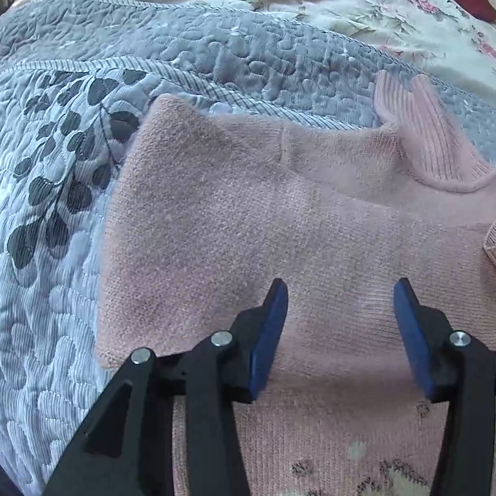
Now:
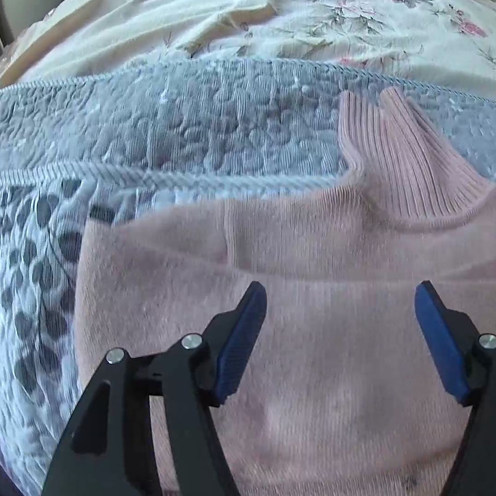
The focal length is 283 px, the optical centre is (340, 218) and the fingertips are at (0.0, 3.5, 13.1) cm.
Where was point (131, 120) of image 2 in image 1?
[203, 40]
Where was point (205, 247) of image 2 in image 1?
[264, 148]
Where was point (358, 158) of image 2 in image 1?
[393, 118]
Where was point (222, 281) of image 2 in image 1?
[278, 176]
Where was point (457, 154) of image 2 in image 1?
[468, 141]
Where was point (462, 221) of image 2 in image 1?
[469, 190]
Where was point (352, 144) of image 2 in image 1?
[387, 109]
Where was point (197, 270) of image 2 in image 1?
[259, 159]
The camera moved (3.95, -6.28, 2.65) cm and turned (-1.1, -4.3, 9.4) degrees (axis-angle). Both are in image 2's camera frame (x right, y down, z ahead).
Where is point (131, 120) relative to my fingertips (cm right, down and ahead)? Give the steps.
Same point in image 1: (203, 40)
Lens distortion: too large to triangulate
Estimated depth ~ 17.7 cm
Right of the camera ~ -17.5 cm
Down from the camera ~ -8.2 cm
From the fingertips = (right, down, depth) - fingertips = (-17.5, -8.2, 17.7) - (0.0, 3.5, 13.1) = (-17.5, -11.7, 4.6) cm
Would closing now pinch that exact spot? no
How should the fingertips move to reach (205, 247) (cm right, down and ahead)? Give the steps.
Same point in image 1: (264, 148)
Lens distortion: large, but it has little effect on this depth
Corrected for the turn = (264, 148) rotated by (1.1, 4.3, -9.4) degrees = (275, 155)
Disparity in y = 155 - 247 = -92 px
Pixels from centre = 155 - 218 = -63 px
Depth = (focal length * move down - pixels from centre * move ahead) / disparity = (283 * (-6.28) - (-63) * 2.65) / (-92) = (-1777.24 - (-166.95)) / (-92) = -1610.29 / (-92) = 17.5 cm
Right of the camera ~ -9.2 cm
Down from the camera ~ 2.0 cm
From the fingertips = (right, down, depth) - fingertips = (-9.2, 2.0, 17.5) - (0.0, 3.5, 13.1) = (-9.2, -1.5, 4.4) cm
Would closing now pinch that exact spot? no
